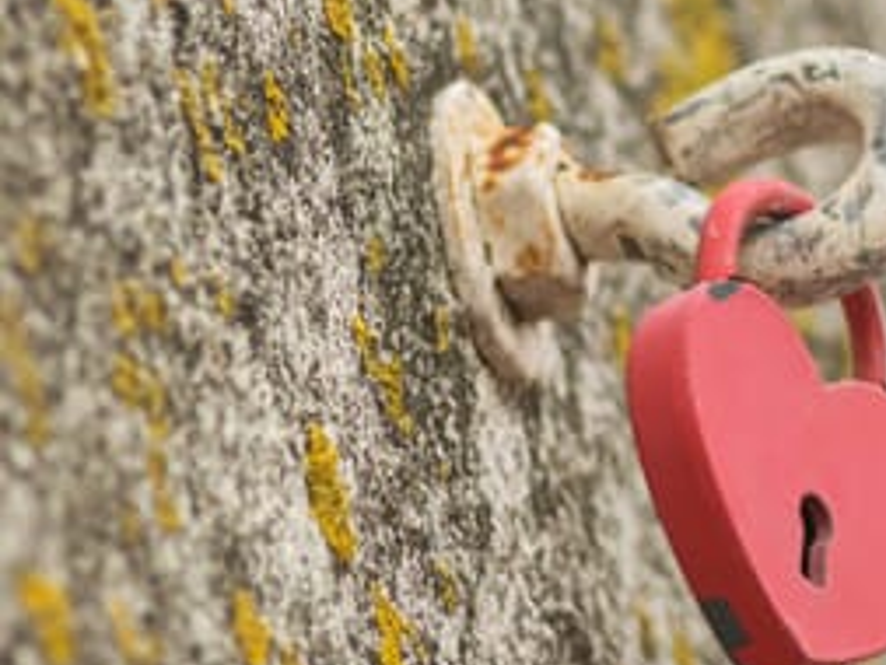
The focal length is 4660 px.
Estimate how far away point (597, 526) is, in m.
0.56
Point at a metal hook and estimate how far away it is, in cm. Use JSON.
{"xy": [663, 215], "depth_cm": 51.2}
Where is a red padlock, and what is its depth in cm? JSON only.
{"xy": [786, 467], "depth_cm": 48.2}
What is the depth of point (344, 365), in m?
0.49
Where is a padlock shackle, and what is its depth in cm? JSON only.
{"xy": [793, 204], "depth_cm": 50.4}
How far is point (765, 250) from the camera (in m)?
0.50
